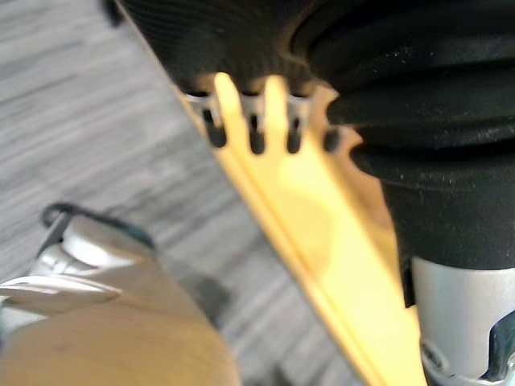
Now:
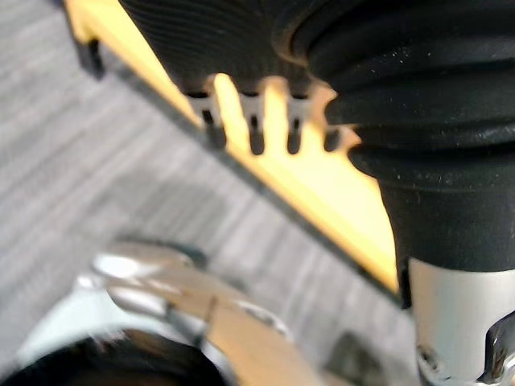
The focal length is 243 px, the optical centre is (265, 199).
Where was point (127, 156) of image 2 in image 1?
[111, 113]
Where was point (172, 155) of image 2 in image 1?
[160, 127]
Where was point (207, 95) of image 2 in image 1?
on the gripper
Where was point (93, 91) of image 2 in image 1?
[103, 36]
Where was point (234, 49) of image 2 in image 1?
on the gripper
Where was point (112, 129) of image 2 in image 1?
[106, 81]
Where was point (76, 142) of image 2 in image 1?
[64, 83]
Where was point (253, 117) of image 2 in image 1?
on the gripper
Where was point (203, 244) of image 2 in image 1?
[157, 231]
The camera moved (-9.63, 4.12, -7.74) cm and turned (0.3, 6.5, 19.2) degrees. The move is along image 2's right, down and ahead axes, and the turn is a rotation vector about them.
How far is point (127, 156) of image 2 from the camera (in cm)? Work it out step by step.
Match in image 1: (111, 113)
Lens distortion: small
Without the rotation = (111, 113) rotated by (-0.3, -6.5, -19.2) degrees = (48, 172)
Disparity in x = 48 − 127 = -79 px
Pixels from centre = 48 − 265 = -217 px
Depth = (focal length × move right − pixels from centre × move ahead) ÷ disparity = (243 × (-9.63) − (-217) × (-7.74)) ÷ (-79) = (-2340.09 − 1679.58) ÷ (-79) = -4019.67 ÷ (-79) = 50.9 cm
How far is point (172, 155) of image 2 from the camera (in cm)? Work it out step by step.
Match in image 1: (160, 127)
Lens distortion: small
Without the rotation = (160, 127) rotated by (-0.3, -6.5, -19.2) degrees = (107, 170)
Disparity in x = 107 − 172 = -65 px
Pixels from centre = 107 − 265 = -158 px
Depth = (focal length × move right − pixels from centre × move ahead) ÷ disparity = (243 × (-9.63) − (-158) × (-7.74)) ÷ (-65) = (-2340.09 − 1222.92) ÷ (-65) = -3563.01 ÷ (-65) = 54.8 cm
